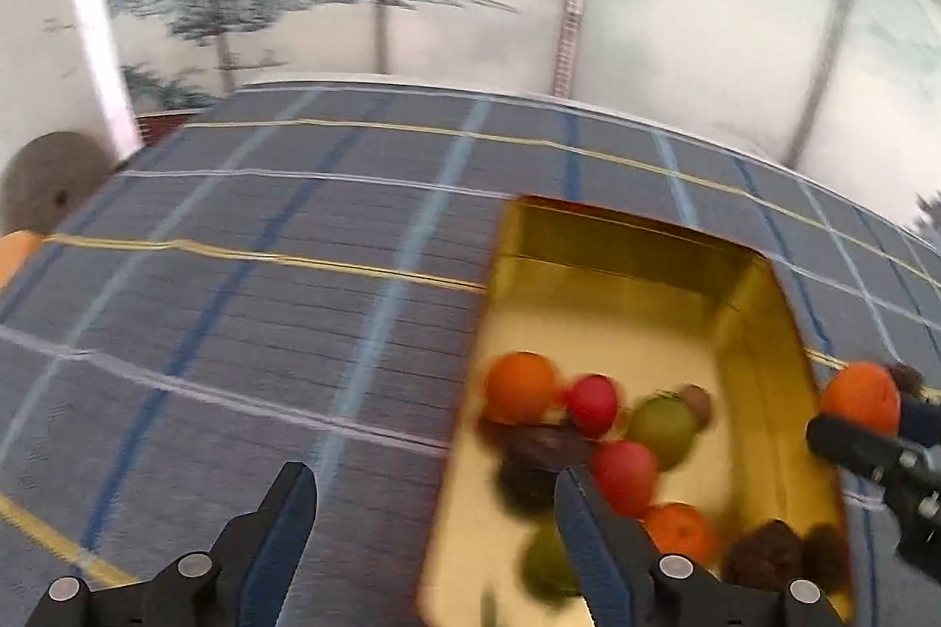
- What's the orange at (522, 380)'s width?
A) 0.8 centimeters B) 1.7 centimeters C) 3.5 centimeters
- C)
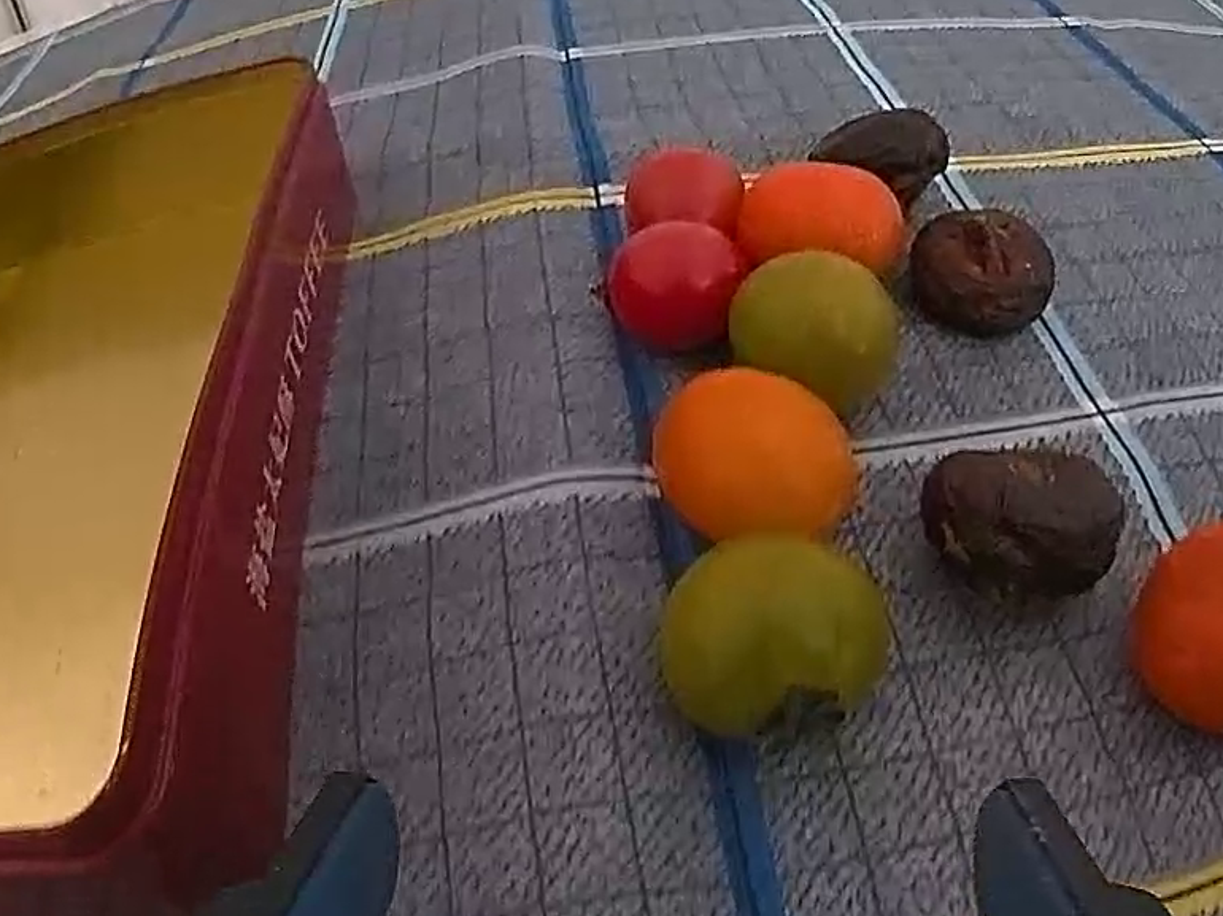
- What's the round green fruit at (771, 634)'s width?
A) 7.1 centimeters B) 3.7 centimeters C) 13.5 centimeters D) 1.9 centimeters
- B)
